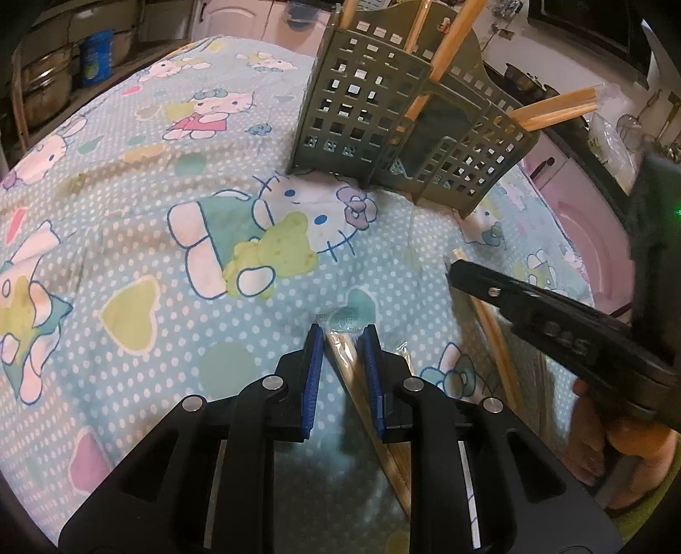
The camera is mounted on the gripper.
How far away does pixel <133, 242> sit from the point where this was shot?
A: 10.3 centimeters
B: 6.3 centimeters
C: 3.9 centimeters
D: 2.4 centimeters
A: 10.3 centimeters
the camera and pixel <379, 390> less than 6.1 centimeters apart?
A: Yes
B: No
B: No
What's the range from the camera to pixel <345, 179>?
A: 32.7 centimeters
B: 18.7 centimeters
B: 18.7 centimeters
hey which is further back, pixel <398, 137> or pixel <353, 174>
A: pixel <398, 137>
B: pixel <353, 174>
B: pixel <353, 174>
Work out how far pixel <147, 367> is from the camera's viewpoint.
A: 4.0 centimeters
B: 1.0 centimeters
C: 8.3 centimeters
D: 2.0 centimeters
C: 8.3 centimeters
